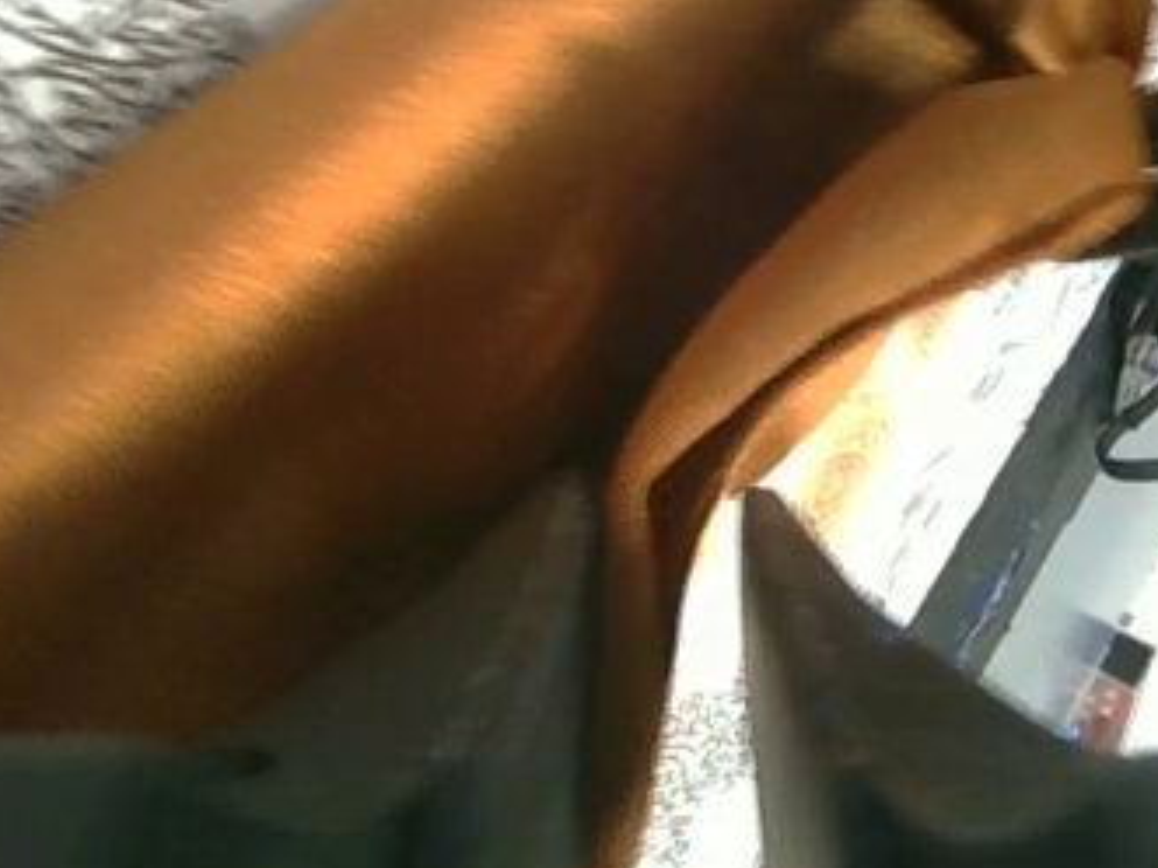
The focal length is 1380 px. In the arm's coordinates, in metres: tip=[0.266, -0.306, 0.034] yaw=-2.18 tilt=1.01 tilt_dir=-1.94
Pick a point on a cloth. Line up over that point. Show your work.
Cloth: at (746, 61)
Going straight down, the gripper lands at: (536, 450)
Offset right in the picture ≈ 0.018 m
Offset up in the picture ≈ 0.046 m
Picture right, in the arm's axes = (cos(yaw), sin(yaw)) = (cos(-2.18), sin(-2.18)) = (-0.572, -0.820)
Picture up, in the arm's axes = (-sin(yaw), cos(yaw)) = (0.820, -0.572)
Move = offset right × picture right + offset up × picture up = 0.018 × (-0.572, -0.820) + 0.046 × (0.820, -0.572) = (0.027, -0.041) m
Target = tip + move = (0.266, -0.306) + (0.027, -0.041) = (0.293, -0.347) m
Distance to move = √(0.027² + (-0.041)²) = 0.049 m
Already lined up (within 0.02 m)? 0.049 ≥ 0.02, so no
